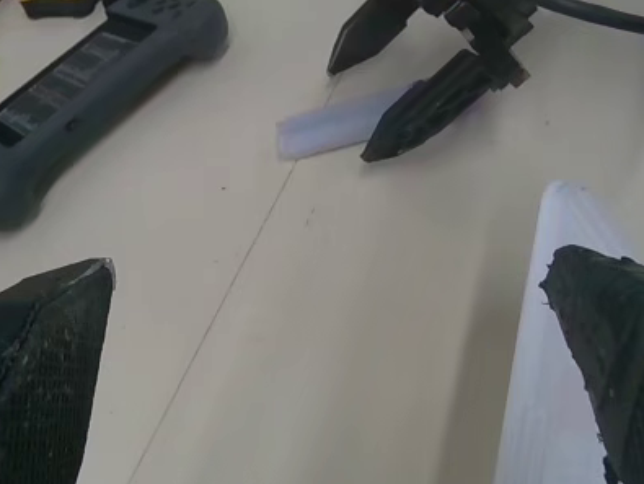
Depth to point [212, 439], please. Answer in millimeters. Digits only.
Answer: 278
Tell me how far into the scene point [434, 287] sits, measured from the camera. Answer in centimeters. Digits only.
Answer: 29.7
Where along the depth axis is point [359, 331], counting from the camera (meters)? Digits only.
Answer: 0.292
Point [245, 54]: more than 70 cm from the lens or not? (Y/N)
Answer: N
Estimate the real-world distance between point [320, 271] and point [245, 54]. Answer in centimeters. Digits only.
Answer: 18.9
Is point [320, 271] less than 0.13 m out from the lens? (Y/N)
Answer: N
